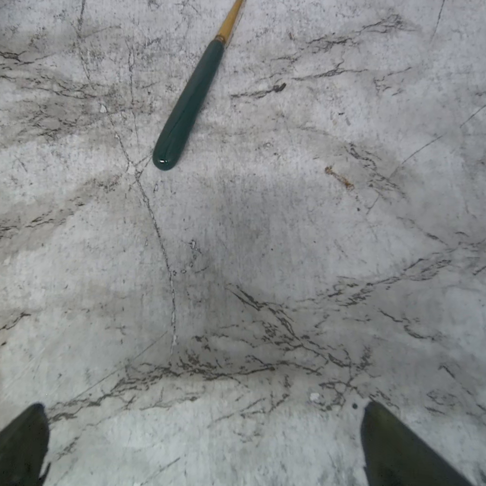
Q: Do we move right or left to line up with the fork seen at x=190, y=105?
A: Left
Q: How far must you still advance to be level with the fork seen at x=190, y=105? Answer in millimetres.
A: Around 139 mm
